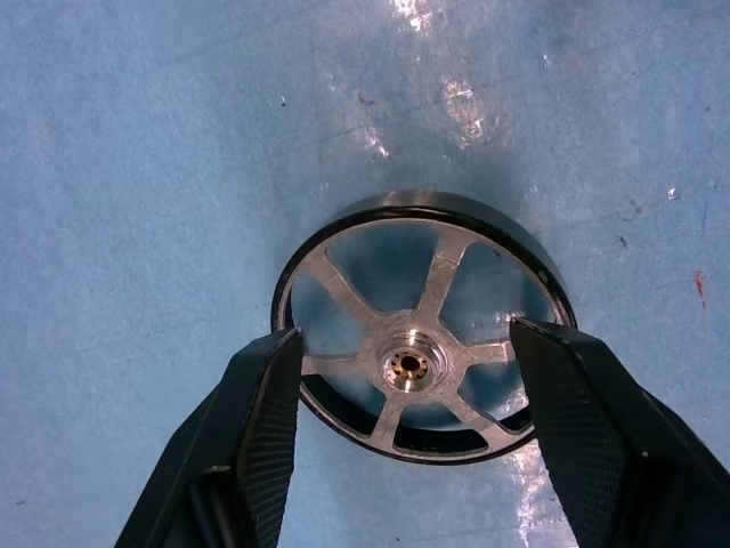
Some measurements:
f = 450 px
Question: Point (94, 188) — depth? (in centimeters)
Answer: 15.1 cm.

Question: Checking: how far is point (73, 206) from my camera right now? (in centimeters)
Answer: 15.4 cm.

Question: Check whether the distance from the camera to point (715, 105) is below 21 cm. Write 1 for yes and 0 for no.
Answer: 1

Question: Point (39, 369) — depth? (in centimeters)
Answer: 17.4 cm.

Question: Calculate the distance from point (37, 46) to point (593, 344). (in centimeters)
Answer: 18.0 cm.

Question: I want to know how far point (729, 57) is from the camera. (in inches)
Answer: 4.4 in.

